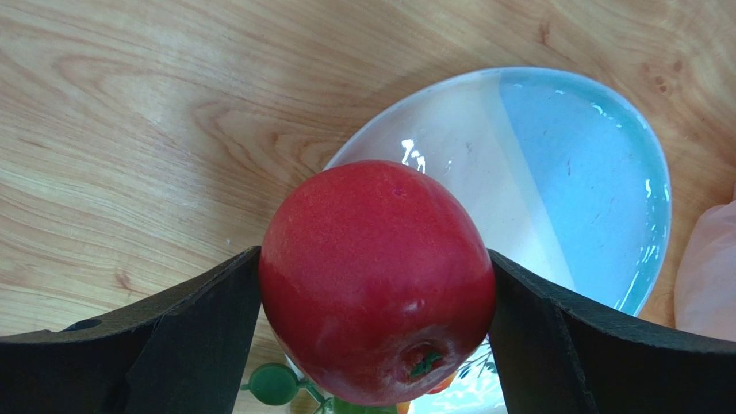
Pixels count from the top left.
how far is the hand from the apple at (378, 280) at the finger tips
[cm] Return JSON. Answer: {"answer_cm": 5.3}
How far does the arm still need to advance before the fingertips are even with the plate at (587, 172)? [cm] Return JSON. Answer: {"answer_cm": 5.0}
How far left/right must the TCP travel to sit in line with the plate at (587, 172)? [cm] Return JSON. Count right as positive. Answer: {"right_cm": 10.5}
